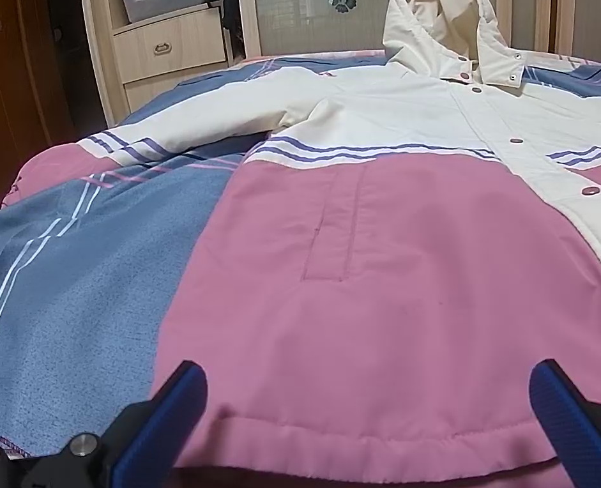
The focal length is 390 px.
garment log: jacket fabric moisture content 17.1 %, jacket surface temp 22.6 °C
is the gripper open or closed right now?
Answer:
Open
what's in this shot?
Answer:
A pink and cream jacket with purple-blue stripes is laid out flat on a blue striped cloth, with gripper fingers at the bottom edge and wooden furniture behind.
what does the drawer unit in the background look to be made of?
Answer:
It looks like light-colored wood or a wood-look laminate.
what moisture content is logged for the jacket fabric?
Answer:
17.1 %
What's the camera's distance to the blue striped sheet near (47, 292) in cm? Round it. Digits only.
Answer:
25
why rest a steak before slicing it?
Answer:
So it keeps more of its juices
